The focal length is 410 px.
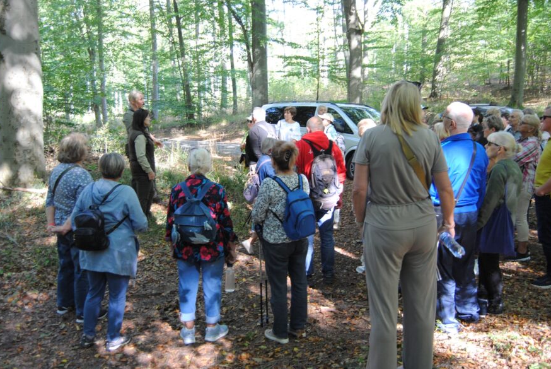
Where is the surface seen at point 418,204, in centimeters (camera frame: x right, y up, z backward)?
(90, -12, -257)

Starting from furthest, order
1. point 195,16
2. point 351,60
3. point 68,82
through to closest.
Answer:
1. point 195,16
2. point 351,60
3. point 68,82

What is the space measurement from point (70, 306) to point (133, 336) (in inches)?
36.4

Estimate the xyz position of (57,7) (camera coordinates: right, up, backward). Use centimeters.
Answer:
(-1326, 1075, -2508)

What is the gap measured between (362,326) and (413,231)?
5.97ft

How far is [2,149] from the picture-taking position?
23.3 ft

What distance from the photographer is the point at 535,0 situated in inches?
521

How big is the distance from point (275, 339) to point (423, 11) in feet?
120

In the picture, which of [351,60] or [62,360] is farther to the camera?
[351,60]

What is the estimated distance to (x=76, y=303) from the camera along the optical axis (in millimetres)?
4132

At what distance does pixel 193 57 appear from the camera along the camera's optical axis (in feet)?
73.7

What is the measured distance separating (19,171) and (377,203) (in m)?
6.82

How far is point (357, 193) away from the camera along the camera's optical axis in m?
2.69

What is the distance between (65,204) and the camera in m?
3.88

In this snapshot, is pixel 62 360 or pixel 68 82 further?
pixel 68 82

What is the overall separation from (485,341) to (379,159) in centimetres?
201

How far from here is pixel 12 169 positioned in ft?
23.4

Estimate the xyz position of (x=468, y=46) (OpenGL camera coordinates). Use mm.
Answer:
(9555, 6844, -20400)

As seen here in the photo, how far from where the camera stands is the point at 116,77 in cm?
4646

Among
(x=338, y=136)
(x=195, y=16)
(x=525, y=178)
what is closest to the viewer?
(x=525, y=178)

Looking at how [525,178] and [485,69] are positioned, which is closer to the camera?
[525,178]

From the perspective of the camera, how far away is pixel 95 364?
11.6ft

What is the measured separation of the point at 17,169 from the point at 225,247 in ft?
17.8
